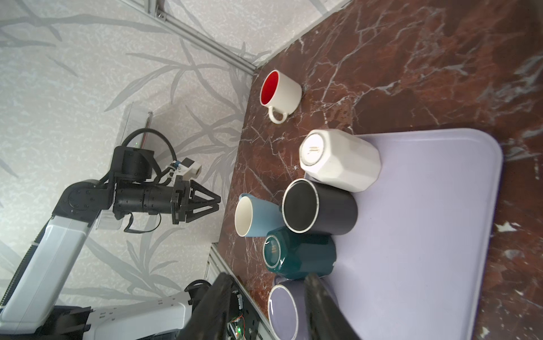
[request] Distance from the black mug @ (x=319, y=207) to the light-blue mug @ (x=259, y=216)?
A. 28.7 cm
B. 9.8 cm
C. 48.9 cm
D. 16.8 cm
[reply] D.
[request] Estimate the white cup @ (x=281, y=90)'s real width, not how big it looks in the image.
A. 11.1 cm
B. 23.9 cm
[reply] A.
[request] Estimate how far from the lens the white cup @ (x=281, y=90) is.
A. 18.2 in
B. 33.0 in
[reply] A.
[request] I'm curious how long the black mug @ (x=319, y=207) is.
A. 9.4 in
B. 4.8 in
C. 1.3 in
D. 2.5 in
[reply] B.
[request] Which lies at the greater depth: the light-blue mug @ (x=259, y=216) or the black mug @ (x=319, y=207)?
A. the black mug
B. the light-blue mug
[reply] B.
